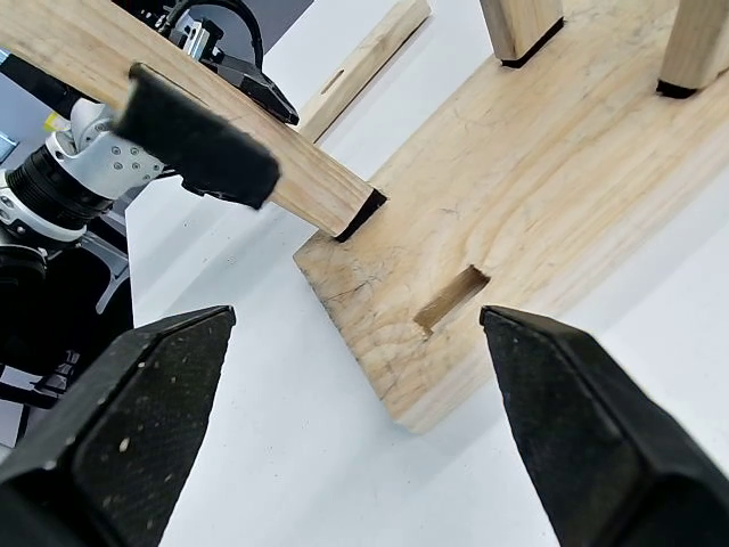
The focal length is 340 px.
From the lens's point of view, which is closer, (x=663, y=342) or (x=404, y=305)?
(x=663, y=342)

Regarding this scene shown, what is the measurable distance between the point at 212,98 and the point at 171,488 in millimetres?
155

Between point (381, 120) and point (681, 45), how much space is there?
0.198 metres

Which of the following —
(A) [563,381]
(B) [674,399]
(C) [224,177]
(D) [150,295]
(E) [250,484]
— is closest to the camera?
(A) [563,381]

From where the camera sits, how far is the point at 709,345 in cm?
11.5

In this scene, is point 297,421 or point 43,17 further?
point 297,421

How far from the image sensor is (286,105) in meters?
0.185

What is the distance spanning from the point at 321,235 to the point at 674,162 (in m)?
0.172

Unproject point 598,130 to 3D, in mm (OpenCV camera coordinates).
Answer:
(102, -71, 148)

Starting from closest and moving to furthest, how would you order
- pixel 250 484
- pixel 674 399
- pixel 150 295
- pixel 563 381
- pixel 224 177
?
pixel 563 381, pixel 674 399, pixel 224 177, pixel 250 484, pixel 150 295

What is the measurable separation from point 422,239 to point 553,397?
0.120 meters

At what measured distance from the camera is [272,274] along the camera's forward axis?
27.2cm

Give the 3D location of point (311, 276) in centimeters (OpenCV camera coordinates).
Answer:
(-3.0, -1.2, 21.2)

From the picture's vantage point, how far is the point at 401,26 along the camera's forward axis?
31.6cm

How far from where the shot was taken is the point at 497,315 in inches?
3.61

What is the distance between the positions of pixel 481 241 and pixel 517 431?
94 mm

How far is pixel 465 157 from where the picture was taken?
0.185 meters

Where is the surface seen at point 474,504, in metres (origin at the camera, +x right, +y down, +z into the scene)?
(0.043, 0.078, 0.131)

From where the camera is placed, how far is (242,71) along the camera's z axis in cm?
18.9

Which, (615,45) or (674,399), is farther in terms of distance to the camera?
(615,45)

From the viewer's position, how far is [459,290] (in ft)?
0.513

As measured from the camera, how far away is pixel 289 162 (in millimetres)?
181

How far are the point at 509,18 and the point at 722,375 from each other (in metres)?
0.187
